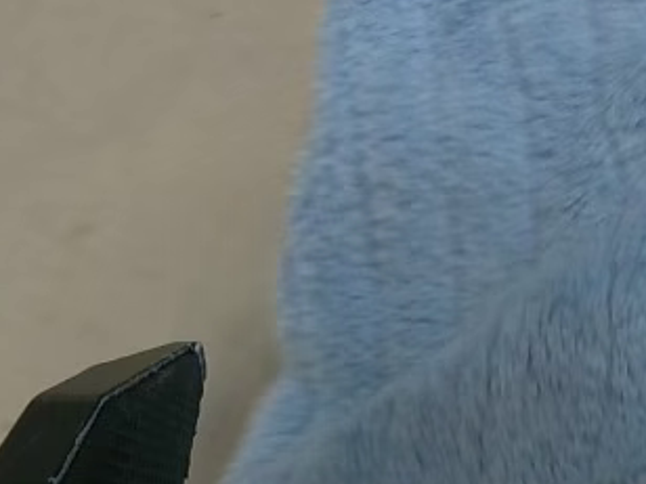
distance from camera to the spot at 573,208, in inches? 4.1 in
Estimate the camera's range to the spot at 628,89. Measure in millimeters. 106 mm
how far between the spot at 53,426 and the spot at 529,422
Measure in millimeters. 48 mm
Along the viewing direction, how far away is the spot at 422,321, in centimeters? 10.6 cm
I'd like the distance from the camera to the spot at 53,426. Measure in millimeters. 74 mm
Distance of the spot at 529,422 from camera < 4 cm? no
